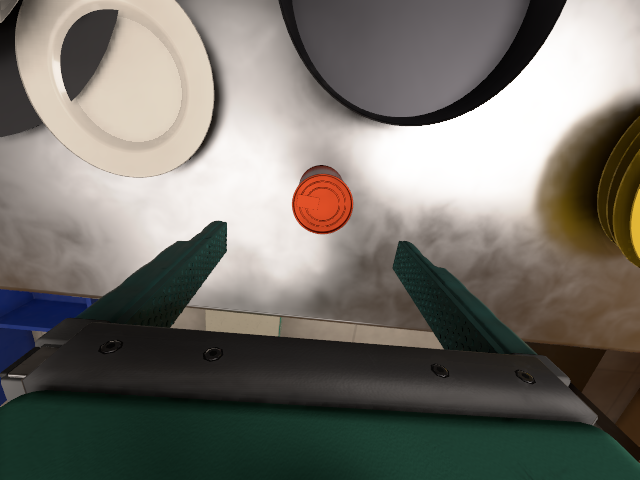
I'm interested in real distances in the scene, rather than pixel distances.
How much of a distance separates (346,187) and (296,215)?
0.063 meters

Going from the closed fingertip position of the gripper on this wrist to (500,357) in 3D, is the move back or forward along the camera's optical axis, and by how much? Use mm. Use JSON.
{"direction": "back", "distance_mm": 128}

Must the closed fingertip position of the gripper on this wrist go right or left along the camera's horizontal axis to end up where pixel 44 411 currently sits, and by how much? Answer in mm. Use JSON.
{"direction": "left", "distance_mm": 44}

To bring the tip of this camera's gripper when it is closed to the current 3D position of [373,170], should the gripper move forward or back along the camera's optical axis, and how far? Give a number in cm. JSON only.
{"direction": "forward", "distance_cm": 19.5}

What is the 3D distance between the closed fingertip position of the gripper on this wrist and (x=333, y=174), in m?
0.131

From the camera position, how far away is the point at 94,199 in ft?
1.358

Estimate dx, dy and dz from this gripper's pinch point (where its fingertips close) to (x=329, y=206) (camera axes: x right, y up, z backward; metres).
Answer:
(0.016, 0.042, -0.094)

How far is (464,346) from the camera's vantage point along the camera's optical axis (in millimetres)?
118

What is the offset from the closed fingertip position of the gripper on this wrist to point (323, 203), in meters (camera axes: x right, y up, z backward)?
(0.009, 0.045, -0.093)

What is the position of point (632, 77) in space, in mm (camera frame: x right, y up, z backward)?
(419, 218, -365)

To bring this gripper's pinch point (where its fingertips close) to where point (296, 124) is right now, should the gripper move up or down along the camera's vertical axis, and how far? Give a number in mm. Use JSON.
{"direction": "up", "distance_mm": 166}

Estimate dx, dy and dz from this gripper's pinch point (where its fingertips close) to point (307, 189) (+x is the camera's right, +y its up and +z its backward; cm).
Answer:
(-0.8, 5.9, -8.8)

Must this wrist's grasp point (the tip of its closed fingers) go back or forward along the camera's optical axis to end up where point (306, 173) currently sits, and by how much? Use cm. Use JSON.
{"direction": "forward", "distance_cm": 15.3}

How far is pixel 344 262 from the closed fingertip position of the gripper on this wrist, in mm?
251

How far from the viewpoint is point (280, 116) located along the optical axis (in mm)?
377

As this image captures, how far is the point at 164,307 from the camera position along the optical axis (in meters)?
0.115

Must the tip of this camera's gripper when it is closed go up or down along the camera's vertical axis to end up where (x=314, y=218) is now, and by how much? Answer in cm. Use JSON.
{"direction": "up", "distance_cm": 2.9}

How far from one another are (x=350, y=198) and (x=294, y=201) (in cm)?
6.2

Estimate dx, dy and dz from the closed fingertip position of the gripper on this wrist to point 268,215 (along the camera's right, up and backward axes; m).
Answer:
(-0.075, 0.043, -0.217)

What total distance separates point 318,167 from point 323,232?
0.357ft
